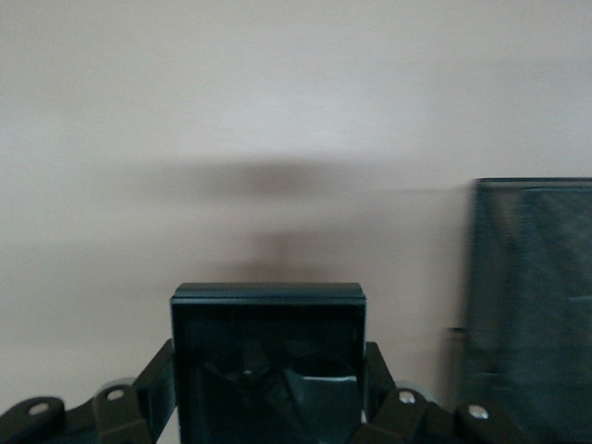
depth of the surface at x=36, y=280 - 30 centimetres
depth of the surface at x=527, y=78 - 28 centimetres
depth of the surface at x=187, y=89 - 28 centimetres
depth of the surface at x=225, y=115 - 28 centimetres
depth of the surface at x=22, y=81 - 27 centimetres
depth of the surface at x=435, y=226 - 30 centimetres
